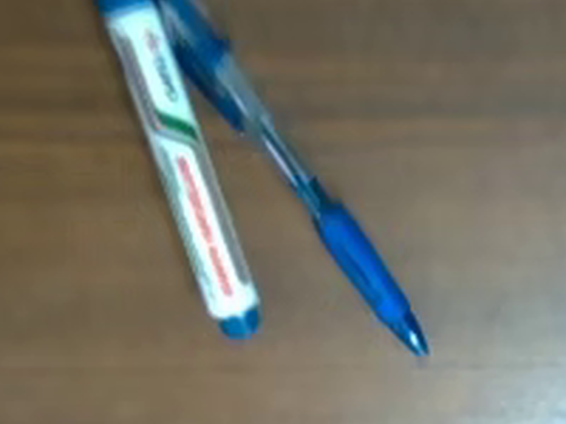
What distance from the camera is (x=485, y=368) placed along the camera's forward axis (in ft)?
0.988

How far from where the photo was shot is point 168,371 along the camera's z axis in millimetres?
299

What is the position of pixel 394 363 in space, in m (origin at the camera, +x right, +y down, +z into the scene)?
(0.037, 0.050, 0.300)

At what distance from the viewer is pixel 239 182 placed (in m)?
0.287

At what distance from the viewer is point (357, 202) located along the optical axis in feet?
0.949

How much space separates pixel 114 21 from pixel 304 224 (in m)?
0.083

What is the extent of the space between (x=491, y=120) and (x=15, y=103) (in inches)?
5.70

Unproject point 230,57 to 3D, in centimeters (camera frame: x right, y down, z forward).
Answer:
(-1.5, -4.5, 27.5)

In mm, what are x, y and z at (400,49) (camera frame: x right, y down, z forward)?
(36, -49, 280)

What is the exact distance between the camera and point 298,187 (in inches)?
11.21

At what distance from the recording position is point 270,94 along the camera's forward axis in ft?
0.925

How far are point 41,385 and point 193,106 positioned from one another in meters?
0.104

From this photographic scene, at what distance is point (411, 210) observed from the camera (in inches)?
11.41

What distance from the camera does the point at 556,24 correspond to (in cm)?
28.0

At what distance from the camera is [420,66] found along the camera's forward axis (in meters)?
0.281

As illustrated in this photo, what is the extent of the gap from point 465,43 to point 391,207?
2.15 inches

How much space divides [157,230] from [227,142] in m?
0.035

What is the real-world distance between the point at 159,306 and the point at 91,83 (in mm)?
73
